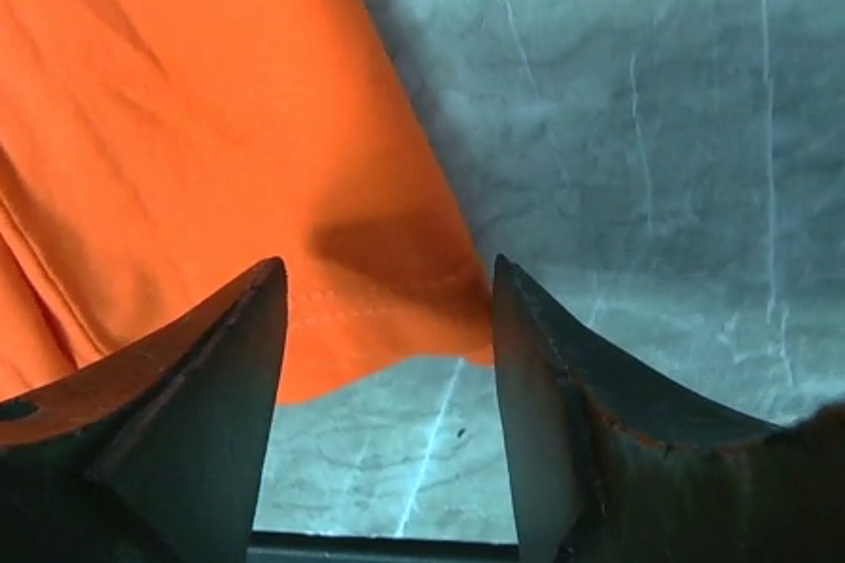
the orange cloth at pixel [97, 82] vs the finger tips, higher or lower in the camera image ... higher
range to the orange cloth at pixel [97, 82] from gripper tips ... 7.0 cm
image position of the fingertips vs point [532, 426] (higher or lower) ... higher
